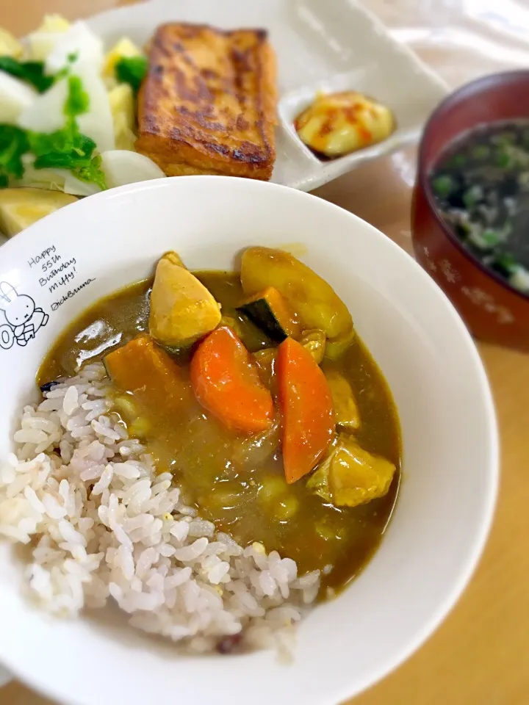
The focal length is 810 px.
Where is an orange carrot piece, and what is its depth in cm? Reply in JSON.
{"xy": [303, 410], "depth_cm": 27.5}
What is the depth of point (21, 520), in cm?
24.8
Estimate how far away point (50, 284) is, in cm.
28.1
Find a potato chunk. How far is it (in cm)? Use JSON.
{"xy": [180, 305], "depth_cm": 28.5}
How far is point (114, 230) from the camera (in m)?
0.29
